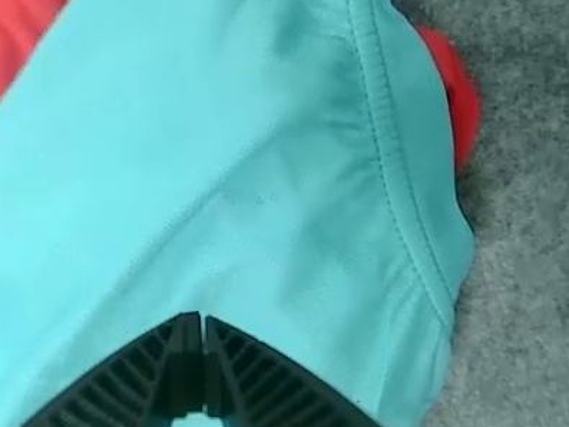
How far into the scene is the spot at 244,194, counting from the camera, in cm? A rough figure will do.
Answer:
Approx. 19cm.
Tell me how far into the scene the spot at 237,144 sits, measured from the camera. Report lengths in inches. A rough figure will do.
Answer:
Approx. 8in.
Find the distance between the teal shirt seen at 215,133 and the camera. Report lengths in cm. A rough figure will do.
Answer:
Approx. 19cm.
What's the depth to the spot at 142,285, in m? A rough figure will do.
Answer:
Approx. 0.20m.
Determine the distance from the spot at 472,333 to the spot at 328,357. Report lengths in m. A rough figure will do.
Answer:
Approx. 0.07m.
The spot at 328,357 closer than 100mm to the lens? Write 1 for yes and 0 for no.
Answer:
0
